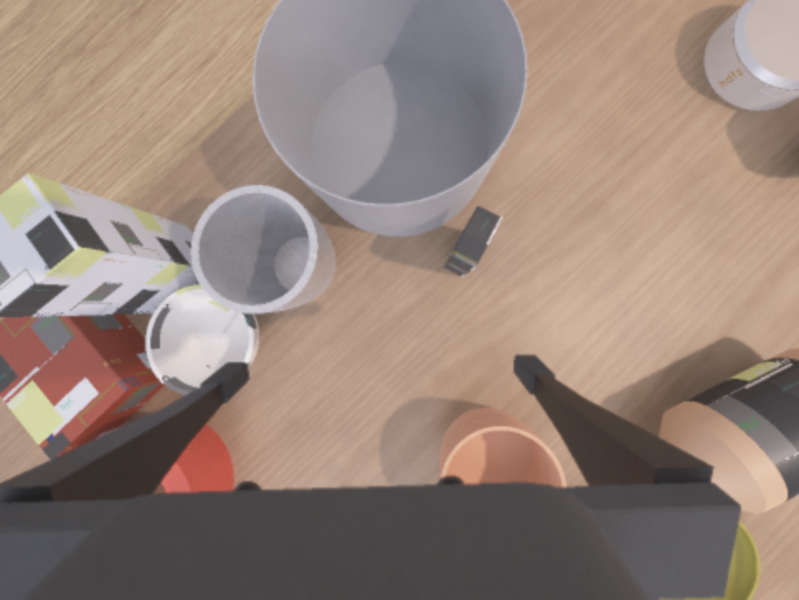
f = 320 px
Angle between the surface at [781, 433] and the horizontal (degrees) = 28
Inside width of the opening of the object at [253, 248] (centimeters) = 6.9
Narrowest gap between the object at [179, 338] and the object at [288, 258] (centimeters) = 1.2
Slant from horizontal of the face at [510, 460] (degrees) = 0
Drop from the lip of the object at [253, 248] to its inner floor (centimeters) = 8.1
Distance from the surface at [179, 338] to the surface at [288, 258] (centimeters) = 11.0
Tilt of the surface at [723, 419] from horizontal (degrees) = 61
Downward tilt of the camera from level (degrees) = 86
